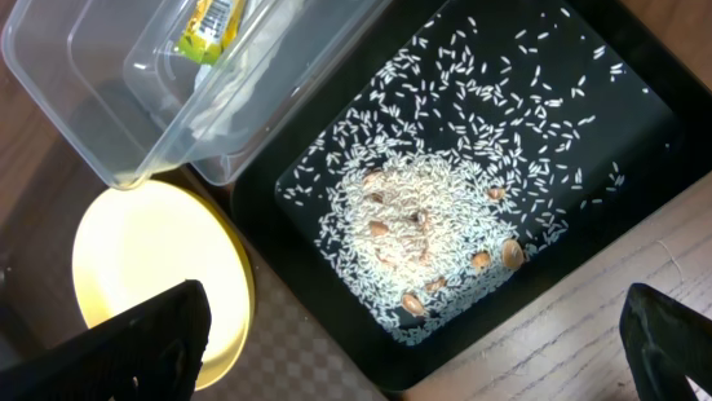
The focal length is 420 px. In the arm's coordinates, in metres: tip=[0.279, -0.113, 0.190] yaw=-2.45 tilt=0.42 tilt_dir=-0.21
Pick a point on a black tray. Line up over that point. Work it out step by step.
Black tray: at (679, 150)
Spot straight below the gripper: (488, 189)
Gap right in the picture ~ 0.113 m
Gap up in the picture ~ 0.028 m
Picture right, in the arm's axes = (cos(yaw), sin(yaw)) = (cos(-2.45), sin(-2.45)) = (-0.770, -0.638)
Picture up, in the arm's axes = (-sin(yaw), cos(yaw)) = (0.638, -0.770)
Move = gap right * picture right + gap up * picture up = 0.113 * (-0.770, -0.638) + 0.028 * (0.638, -0.770) = (-0.069, -0.094) m
Goal = tip + move = (0.279, -0.113) + (-0.069, -0.094) = (0.210, -0.207) m
Length of the move = sqrt((-0.069)**2 + (-0.094)**2) = 0.117 m
Lined up already (within 0.02 m)? 0.117 >= 0.02, so no
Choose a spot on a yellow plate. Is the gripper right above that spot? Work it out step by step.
Yellow plate: at (153, 239)
Spot straight below the gripper: (488, 189)
Gap right in the picture ~ -0.289 m
Gap up in the picture ~ -0.058 m
Picture right, in the arm's axes = (cos(yaw), sin(yaw)) = (cos(-2.45), sin(-2.45)) = (-0.770, -0.638)
Picture up, in the arm's axes = (-sin(yaw), cos(yaw)) = (0.638, -0.770)
Move = gap right * picture right + gap up * picture up = -0.289 * (-0.770, -0.638) + (-0.058) * (0.638, -0.770) = (0.186, 0.229) m
Goal = tip + move = (0.279, -0.113) + (0.186, 0.229) = (0.465, 0.116) m
Length of the move = sqrt(0.186**2 + 0.229**2) = 0.295 m
Lined up (within 0.02 m)? 0.295 >= 0.02, so no
